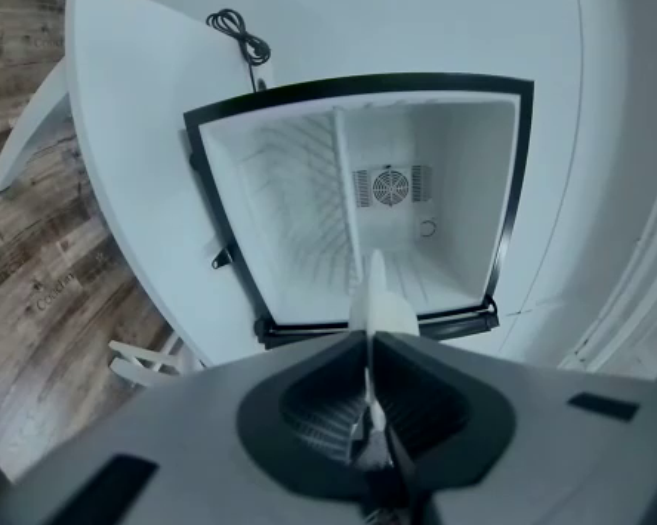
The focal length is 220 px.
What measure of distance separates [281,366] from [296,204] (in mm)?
460

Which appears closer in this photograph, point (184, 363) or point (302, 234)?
point (302, 234)

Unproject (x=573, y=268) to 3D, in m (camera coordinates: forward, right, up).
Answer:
(1.041, 1.727, -0.134)

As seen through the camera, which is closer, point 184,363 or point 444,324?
point 444,324

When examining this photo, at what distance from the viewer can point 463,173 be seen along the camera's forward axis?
0.34m

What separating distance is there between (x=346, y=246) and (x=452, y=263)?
26.1cm

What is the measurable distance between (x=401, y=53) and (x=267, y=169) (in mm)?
430

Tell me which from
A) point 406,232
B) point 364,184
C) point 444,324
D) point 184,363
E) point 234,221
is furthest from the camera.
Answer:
point 184,363

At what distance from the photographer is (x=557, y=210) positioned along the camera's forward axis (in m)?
0.82

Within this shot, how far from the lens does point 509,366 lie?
0.193 ft

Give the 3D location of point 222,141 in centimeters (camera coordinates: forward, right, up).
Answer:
(27.0, -15.1, 15.9)

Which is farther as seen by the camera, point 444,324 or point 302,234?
point 302,234

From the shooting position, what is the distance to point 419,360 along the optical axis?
78mm

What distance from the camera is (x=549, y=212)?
831 mm

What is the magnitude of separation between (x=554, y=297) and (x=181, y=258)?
2178mm

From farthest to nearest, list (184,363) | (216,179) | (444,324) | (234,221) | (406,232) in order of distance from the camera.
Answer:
(184,363) → (406,232) → (444,324) → (234,221) → (216,179)

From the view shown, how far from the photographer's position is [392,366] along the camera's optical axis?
0.307 feet

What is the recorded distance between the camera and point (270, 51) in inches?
14.52

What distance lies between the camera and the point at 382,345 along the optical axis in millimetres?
101

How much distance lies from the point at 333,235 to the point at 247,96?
378 mm

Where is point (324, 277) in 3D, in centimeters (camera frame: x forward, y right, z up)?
(52.2, -0.9, -3.4)

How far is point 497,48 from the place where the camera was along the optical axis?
0.36 m

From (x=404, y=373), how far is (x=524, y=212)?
1275 millimetres
